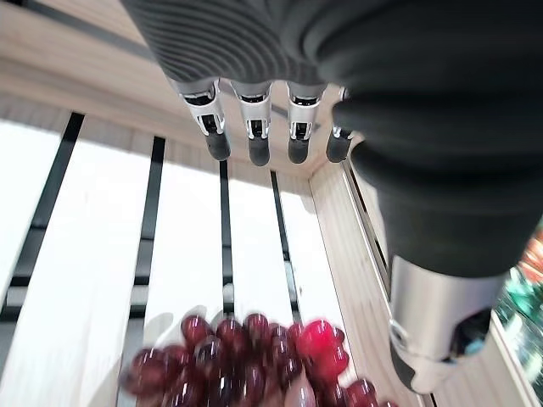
[request] For this image, determine the depth of pixel (254, 374). Report lengths in cm. Digits only.
[reply] 17.4
[request] How far off is pixel (449, 394) from whoever took this picture? Report lengths in cm. Digits only.
[reply] 20.2
[request] Let me check the distance from pixel (176, 382) to pixel (449, 394). Report lengths in cm. Digits only.
[reply] 19.8
[request] From the camera's point of view, is pixel (122, 107) or pixel (176, 382) farther away?
[reply] pixel (122, 107)
